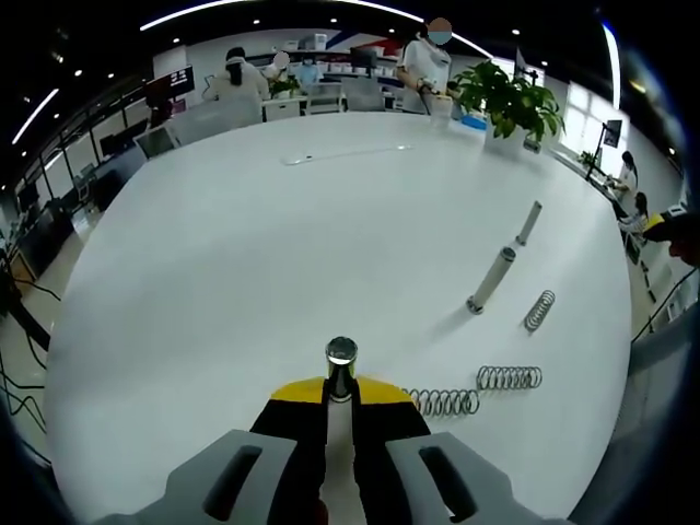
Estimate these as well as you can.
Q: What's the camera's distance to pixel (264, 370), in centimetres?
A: 12.8
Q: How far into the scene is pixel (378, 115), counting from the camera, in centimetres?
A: 85.2
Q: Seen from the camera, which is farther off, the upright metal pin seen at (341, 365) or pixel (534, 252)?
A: pixel (534, 252)
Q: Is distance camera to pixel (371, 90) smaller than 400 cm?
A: yes
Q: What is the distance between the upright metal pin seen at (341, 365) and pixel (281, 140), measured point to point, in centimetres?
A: 57.3
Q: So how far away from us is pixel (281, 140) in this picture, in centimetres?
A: 49.6
